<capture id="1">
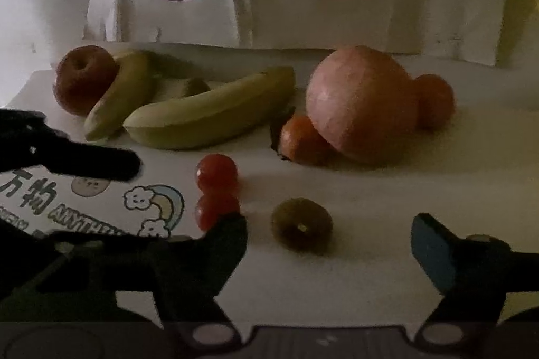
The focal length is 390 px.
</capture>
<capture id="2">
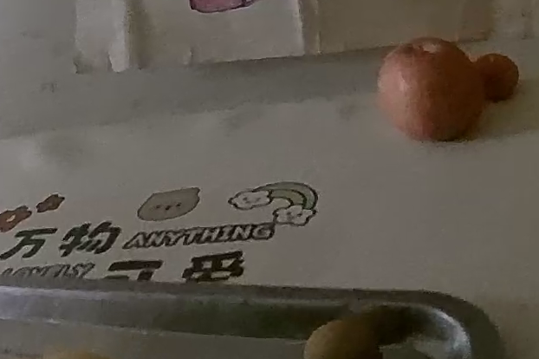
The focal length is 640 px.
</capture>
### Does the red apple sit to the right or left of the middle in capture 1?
left

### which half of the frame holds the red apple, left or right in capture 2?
right

